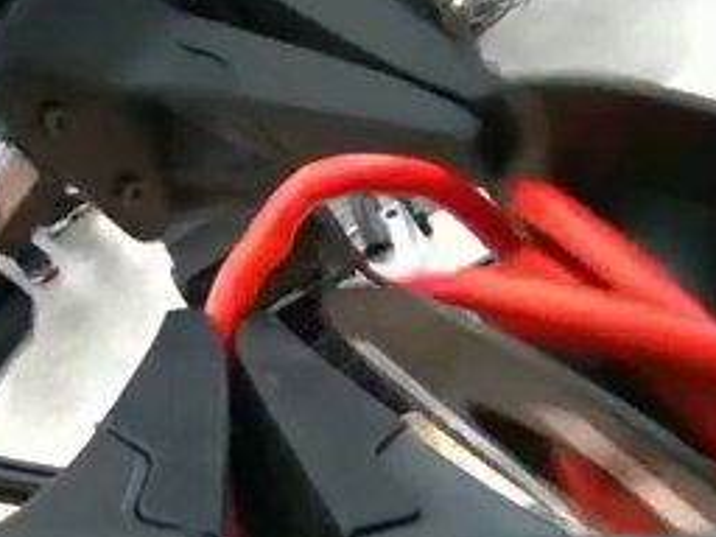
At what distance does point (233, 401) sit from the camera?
8.8 cm

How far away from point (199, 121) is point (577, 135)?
57 mm

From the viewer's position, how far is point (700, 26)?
2.445m

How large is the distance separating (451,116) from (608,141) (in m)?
0.019

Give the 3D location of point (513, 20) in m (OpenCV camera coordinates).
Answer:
(0.488, -0.815, 3.106)

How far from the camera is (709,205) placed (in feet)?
0.379

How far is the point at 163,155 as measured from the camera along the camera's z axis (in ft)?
0.533

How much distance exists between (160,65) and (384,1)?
36 mm

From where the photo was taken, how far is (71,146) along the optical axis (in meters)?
0.152

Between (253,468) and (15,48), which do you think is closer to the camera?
(253,468)

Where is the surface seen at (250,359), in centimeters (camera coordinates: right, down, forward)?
(-1.1, 0.9, 8.9)

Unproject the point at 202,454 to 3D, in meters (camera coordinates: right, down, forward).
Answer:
(-0.012, 0.014, 0.069)

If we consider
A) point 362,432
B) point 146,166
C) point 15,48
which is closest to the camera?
point 362,432

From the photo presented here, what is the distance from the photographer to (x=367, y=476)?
0.069 m

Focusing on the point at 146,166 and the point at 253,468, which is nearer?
the point at 253,468

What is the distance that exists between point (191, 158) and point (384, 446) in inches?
3.97

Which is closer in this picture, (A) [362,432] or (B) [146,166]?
(A) [362,432]

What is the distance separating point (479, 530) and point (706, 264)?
0.212 feet

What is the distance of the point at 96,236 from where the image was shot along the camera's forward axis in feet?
11.695

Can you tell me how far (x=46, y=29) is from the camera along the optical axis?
0.139m

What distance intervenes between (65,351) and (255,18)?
2.819 m

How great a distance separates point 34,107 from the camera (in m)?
0.144

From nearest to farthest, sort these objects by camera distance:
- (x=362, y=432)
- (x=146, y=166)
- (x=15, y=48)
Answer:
1. (x=362, y=432)
2. (x=15, y=48)
3. (x=146, y=166)
